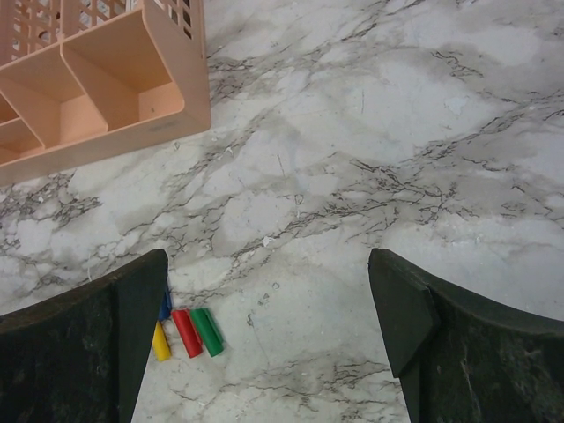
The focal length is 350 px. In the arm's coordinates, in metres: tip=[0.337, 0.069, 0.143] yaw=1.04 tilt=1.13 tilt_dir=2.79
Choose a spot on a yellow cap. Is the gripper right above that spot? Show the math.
Yellow cap: pixel (161, 348)
Where the gripper would land: (332, 269)
Gap right in the image ≈ -0.150 m
Gap up in the image ≈ -0.063 m
Image right, in the arm's axes = (cos(yaw), sin(yaw)) = (cos(1.04), sin(1.04)) = (0.506, 0.862)
Image up, in the arm's axes = (-sin(yaw), cos(yaw)) = (-0.862, 0.506)
Move = gap right · image right + gap up · image up = -0.150 · (0.506, 0.862) + (-0.063) · (-0.862, 0.506) = (-0.022, -0.161) m
New position = tip + move = (0.337, 0.069) + (-0.022, -0.161) = (0.315, -0.092) m
Distance to move = √((-0.022)² + (-0.161)²) = 0.162 m
Lined up (within 0.02 m)? 0.162 ≥ 0.02, so no
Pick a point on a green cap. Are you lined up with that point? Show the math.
Green cap: pixel (203, 319)
Where the gripper would land: (332, 269)
Gap right in the image ≈ -0.109 m
Gap up in the image ≈ -0.038 m
Image right, in the arm's axes = (cos(yaw), sin(yaw)) = (cos(1.04), sin(1.04)) = (0.506, 0.862)
Image up, in the arm's axes = (-sin(yaw), cos(yaw)) = (-0.862, 0.506)
Move = gap right · image right + gap up · image up = -0.109 · (0.506, 0.862) + (-0.038) · (-0.862, 0.506) = (-0.022, -0.113) m
New position = tip + move = (0.337, 0.069) + (-0.022, -0.113) = (0.315, -0.044) m
Distance to move = √((-0.022)² + (-0.113)²) = 0.115 m
Lined up (within 0.02 m)? 0.115 ≥ 0.02, so no
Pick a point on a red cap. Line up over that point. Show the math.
Red cap: pixel (189, 334)
Where the gripper would land: (332, 269)
Gap right in the image ≈ -0.122 m
Gap up in the image ≈ -0.049 m
Image right, in the arm's axes = (cos(yaw), sin(yaw)) = (cos(1.04), sin(1.04)) = (0.506, 0.862)
Image up, in the arm's axes = (-sin(yaw), cos(yaw)) = (-0.862, 0.506)
Move = gap right · image right + gap up · image up = -0.122 · (0.506, 0.862) + (-0.049) · (-0.862, 0.506) = (-0.019, -0.130) m
New position = tip + move = (0.337, 0.069) + (-0.019, -0.130) = (0.318, -0.061) m
Distance to move = √((-0.019)² + (-0.130)²) = 0.131 m
Lined up before the move (within 0.02 m)? 0.131 ≥ 0.02, so no
